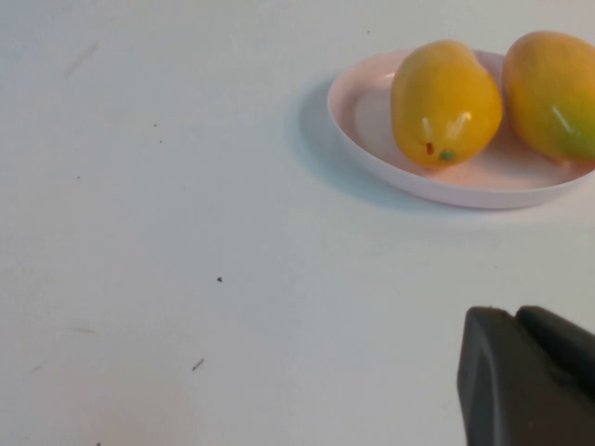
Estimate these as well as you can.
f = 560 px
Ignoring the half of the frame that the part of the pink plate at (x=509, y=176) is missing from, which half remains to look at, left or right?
Right
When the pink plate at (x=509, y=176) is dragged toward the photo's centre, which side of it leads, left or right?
Left
